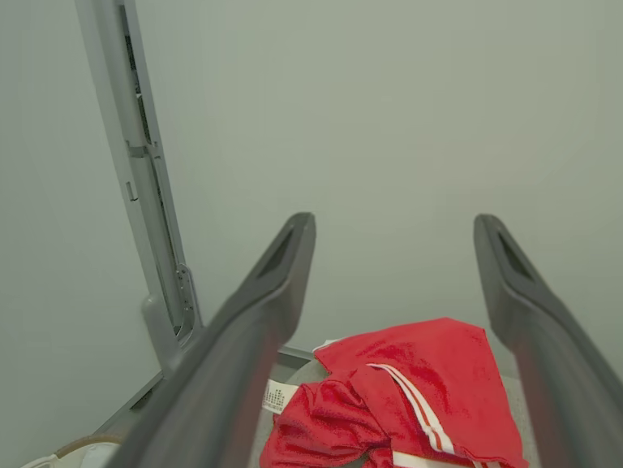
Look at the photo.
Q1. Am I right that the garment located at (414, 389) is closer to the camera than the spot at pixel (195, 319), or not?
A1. yep

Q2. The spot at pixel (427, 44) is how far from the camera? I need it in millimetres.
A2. 508 mm

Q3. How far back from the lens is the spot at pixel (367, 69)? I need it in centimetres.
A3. 56.1 cm

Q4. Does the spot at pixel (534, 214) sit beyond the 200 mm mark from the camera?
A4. yep

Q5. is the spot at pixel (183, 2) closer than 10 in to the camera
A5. nope

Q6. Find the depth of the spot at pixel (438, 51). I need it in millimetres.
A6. 505 mm

